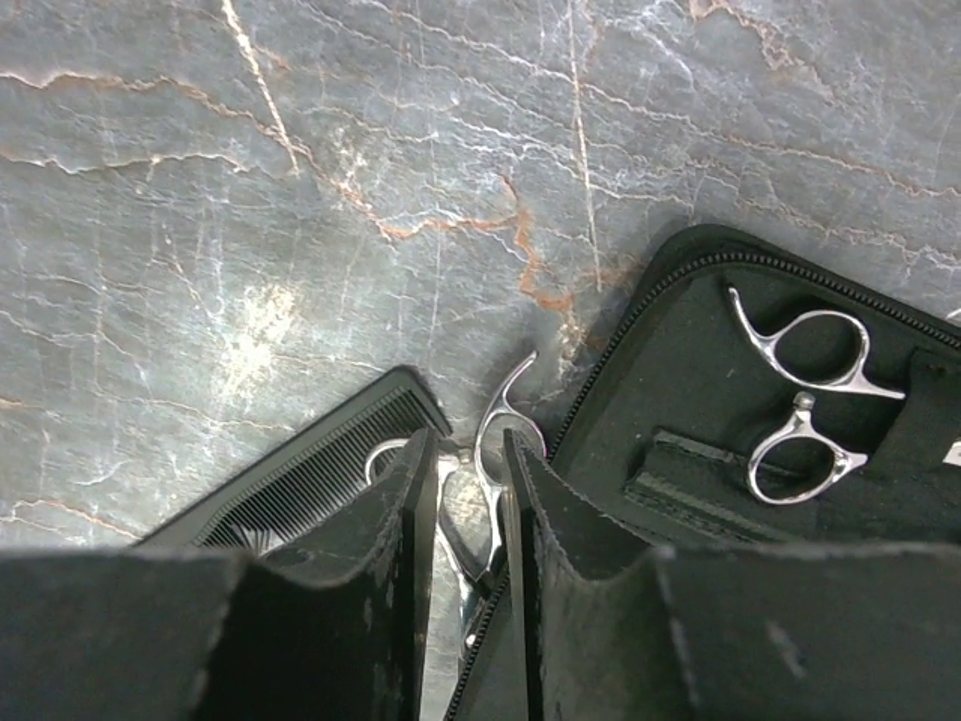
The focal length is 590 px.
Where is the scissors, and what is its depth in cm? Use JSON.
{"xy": [849, 382], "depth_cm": 15.6}
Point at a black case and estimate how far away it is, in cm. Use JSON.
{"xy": [668, 416], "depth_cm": 16.8}
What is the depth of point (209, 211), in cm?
16.3
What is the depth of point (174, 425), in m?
0.181
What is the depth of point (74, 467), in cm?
18.6
